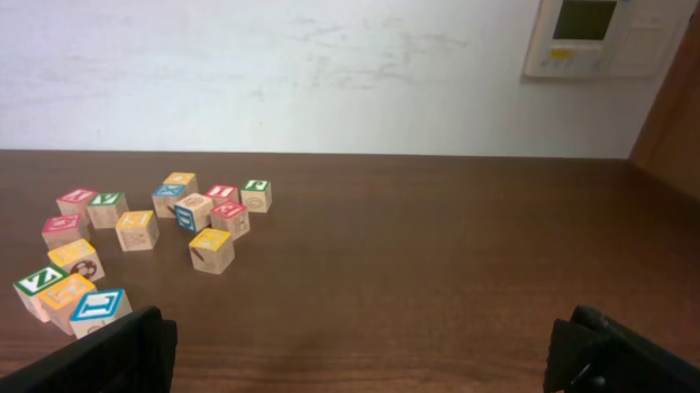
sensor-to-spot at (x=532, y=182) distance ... 57 cm
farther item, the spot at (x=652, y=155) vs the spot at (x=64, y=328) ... The spot at (x=652, y=155)
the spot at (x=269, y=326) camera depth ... 30 cm
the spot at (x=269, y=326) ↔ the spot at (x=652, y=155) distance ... 70 cm
